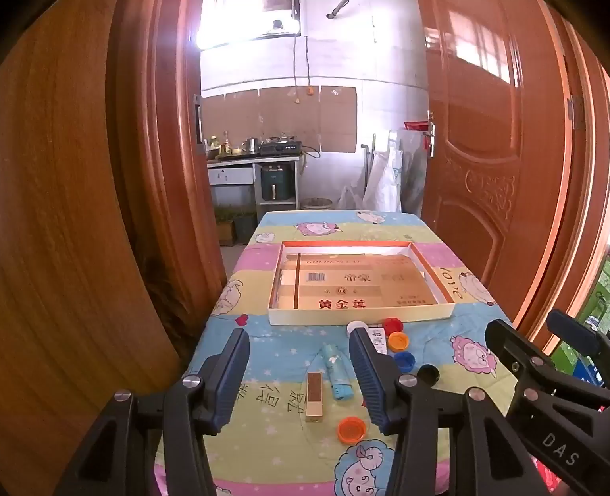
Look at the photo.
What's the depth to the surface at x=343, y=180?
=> About 2218 millimetres.
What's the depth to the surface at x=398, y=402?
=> About 64 millimetres.
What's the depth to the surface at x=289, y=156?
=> About 1694 millimetres.
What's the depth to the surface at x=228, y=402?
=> About 72 millimetres.
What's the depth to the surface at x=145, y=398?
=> About 61 millimetres.
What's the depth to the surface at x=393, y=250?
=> About 535 millimetres.
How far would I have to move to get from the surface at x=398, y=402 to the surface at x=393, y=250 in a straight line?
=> About 503 millimetres.
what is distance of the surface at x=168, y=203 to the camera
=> About 277 millimetres.
